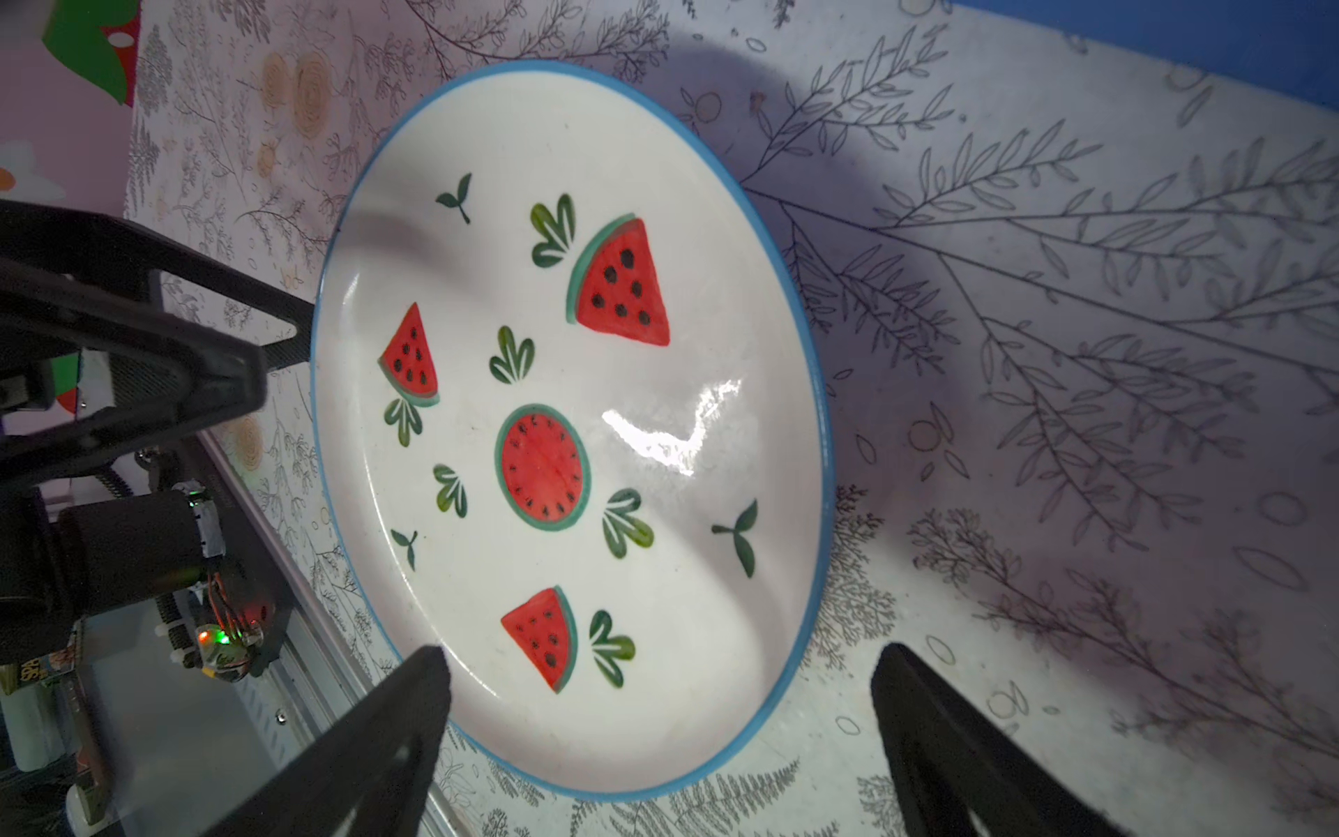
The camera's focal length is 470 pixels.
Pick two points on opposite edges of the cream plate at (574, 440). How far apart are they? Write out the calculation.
Physical size ≈ 19.4 cm
Edges: (471, 74), (673, 788)
Apparent size = √((673 − 471)² + (788 − 74)²) = 742 px
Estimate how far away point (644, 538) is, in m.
0.14
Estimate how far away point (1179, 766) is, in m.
0.10
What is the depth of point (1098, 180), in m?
0.10
